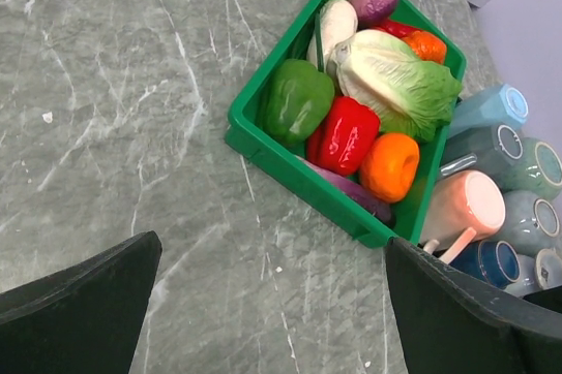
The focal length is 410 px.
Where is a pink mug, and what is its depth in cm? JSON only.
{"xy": [466, 214], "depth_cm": 46.3}
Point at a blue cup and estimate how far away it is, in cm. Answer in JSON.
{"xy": [489, 260], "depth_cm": 47.0}
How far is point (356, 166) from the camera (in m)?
0.451
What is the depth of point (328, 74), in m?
0.466
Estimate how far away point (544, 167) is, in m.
0.584
